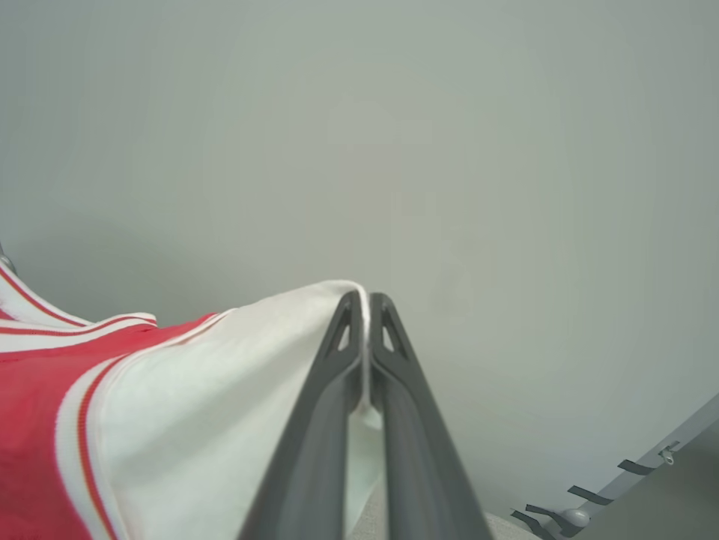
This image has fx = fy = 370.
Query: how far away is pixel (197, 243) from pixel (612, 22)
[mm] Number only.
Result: 535
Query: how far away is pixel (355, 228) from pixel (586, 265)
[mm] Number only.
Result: 259
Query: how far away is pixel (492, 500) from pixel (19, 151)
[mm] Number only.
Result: 966
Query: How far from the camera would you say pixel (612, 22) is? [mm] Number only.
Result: 297
